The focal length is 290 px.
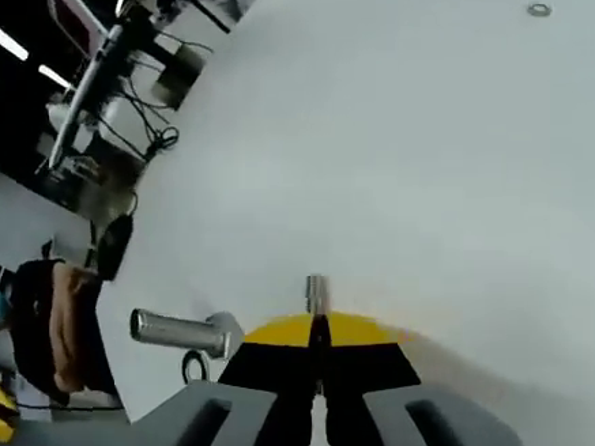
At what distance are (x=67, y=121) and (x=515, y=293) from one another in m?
0.560

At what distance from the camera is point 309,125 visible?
0.204 m

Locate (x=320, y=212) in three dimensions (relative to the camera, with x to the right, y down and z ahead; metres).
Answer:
(0.014, -0.006, 0.171)

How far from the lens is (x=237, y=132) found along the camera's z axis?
0.267m

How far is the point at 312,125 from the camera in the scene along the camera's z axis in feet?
0.660

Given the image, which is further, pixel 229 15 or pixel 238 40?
pixel 229 15

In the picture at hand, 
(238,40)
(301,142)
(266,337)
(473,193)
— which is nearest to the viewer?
(266,337)

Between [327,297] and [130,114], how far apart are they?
199.5cm

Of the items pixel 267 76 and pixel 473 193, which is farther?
pixel 267 76

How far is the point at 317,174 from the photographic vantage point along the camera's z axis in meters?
0.182

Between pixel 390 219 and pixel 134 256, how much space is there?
13.26 inches

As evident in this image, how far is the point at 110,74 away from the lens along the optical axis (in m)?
0.437

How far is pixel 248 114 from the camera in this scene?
266 millimetres

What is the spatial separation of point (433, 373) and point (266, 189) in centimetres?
16.1

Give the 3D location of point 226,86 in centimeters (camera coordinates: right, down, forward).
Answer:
(-9.3, -17.3, 33.4)

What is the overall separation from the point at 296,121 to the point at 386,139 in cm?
8.4

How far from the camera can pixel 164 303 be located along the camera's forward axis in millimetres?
253

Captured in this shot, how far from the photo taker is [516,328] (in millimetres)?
87

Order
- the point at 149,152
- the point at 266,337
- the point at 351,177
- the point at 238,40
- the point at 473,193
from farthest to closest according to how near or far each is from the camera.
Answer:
the point at 149,152 > the point at 238,40 > the point at 351,177 > the point at 473,193 > the point at 266,337

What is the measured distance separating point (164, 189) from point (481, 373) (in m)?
0.366

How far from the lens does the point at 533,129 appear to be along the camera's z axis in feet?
0.332

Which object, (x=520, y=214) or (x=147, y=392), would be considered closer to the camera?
(x=520, y=214)

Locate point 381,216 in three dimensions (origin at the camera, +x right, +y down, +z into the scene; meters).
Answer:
(0.043, -0.003, 0.145)
